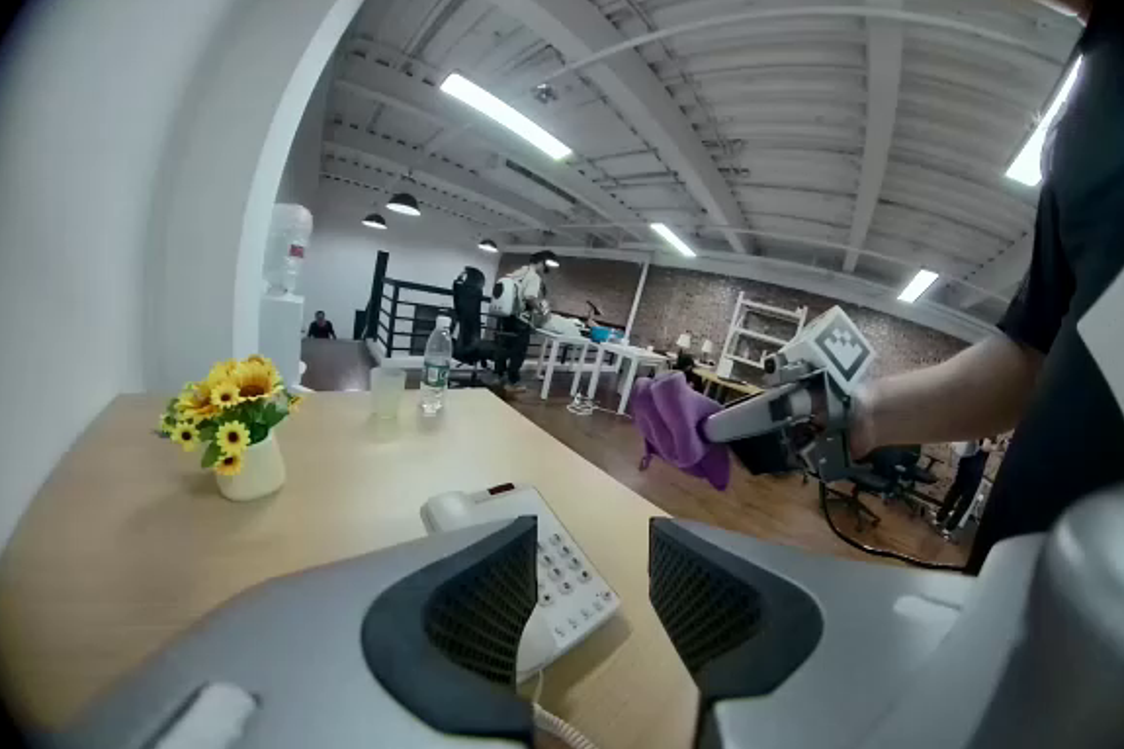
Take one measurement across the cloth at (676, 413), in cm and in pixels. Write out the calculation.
Physical size ≈ 9.5 cm
Edges: (668, 372), (688, 474)
Size in pixels = √((688 - 668)² + (474 - 372)²) = 104 px
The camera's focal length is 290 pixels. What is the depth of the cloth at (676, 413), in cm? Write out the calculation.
Distance from the camera = focal length × physical size / size in pixels = 290 × 9.5 / 104 = 26.5 cm
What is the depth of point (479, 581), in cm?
6.4
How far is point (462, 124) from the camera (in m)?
2.56
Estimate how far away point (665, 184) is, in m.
3.38
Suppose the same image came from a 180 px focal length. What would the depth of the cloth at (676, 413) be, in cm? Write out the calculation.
Distance from the camera = focal length × physical size / size in pixels = 180 × 9.5 / 104 = 16.4 cm
